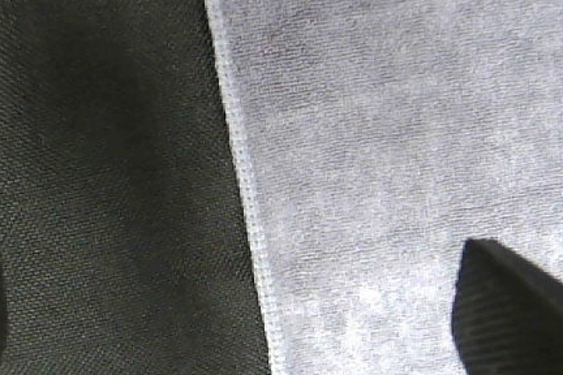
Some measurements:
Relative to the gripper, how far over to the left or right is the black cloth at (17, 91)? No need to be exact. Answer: 7cm to the left
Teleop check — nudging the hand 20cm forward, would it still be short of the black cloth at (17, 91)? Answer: no
